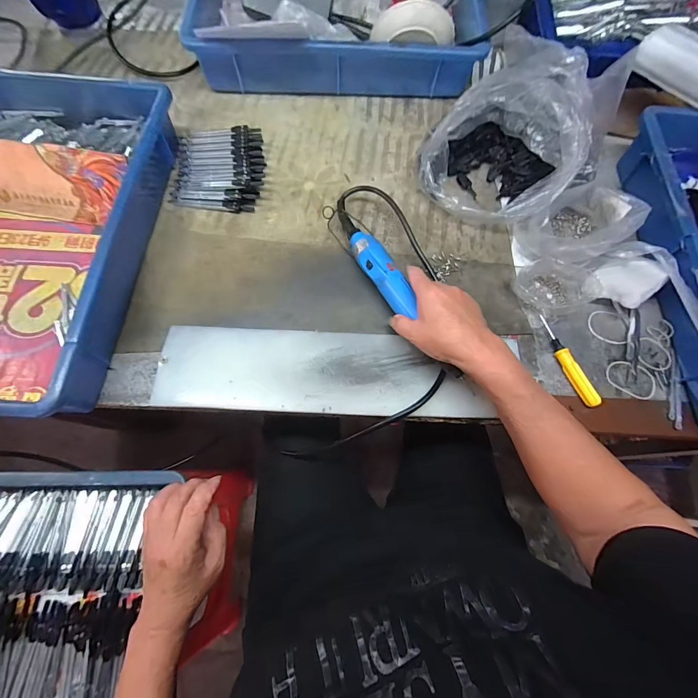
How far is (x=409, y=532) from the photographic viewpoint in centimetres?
41.5

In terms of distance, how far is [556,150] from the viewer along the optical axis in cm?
43.0

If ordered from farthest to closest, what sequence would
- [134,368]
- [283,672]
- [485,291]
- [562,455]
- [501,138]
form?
[501,138]
[485,291]
[134,368]
[562,455]
[283,672]

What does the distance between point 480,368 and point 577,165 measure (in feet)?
0.95

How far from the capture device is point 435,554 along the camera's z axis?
39.1 centimetres

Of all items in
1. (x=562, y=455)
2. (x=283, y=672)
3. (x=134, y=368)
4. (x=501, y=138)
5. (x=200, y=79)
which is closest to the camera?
(x=283, y=672)

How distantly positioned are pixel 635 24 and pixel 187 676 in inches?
52.87

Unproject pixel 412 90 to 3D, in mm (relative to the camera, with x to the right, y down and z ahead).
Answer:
(99, -403, 534)

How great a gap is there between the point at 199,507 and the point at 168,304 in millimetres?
232

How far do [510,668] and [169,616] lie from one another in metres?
0.27

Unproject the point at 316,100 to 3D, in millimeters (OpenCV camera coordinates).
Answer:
(-53, -398, 547)

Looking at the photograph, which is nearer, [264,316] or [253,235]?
[264,316]

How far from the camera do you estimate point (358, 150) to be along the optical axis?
20.11 inches

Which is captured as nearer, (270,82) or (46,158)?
(46,158)

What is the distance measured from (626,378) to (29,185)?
0.75 meters

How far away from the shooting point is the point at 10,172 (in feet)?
1.34

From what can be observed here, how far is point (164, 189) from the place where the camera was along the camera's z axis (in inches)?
18.52

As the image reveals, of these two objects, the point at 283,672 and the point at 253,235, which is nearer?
the point at 283,672

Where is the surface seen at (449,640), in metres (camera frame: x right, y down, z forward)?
(0.058, 0.169, 0.199)

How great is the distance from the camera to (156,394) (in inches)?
14.41

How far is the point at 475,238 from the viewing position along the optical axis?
46.4cm

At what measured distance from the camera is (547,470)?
0.29 meters

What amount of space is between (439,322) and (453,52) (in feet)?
1.39
